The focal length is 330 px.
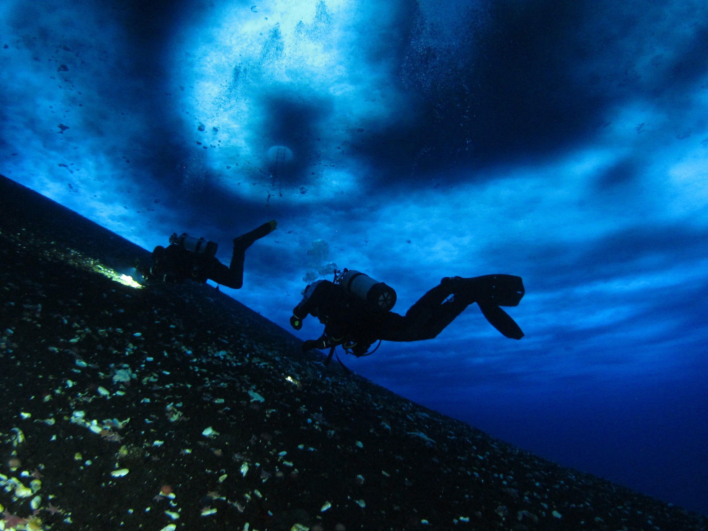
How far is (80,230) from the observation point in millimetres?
9210

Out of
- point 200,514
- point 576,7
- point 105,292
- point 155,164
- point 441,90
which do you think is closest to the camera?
point 200,514

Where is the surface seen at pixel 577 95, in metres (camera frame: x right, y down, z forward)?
(7.48, -5.77, 12.05)

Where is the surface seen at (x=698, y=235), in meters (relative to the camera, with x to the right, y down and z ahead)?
(19.87, -1.71, 21.16)

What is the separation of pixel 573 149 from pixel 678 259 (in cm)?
1616

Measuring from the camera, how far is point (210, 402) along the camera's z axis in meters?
4.18

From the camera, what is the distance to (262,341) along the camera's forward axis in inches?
307

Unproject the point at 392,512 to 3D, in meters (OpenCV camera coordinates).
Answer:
(0.37, 2.52, 3.42)

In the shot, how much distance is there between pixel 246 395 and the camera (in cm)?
467

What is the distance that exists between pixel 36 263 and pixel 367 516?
7.10 metres

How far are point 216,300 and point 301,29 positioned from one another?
8.82m

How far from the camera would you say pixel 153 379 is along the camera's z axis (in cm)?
422

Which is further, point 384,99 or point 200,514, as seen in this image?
point 384,99

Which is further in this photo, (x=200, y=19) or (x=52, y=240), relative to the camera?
(x=200, y=19)

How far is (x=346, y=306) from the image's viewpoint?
6.30 meters

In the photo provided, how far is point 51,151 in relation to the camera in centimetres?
1431

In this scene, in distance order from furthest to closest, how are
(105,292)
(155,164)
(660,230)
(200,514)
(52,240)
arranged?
1. (660,230)
2. (155,164)
3. (52,240)
4. (105,292)
5. (200,514)

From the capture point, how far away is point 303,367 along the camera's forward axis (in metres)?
7.26

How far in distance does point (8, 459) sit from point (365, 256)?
1982 centimetres

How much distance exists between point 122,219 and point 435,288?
741 inches

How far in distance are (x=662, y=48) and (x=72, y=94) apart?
20.4 metres

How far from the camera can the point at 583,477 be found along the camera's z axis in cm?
598

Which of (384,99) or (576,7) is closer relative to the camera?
(576,7)
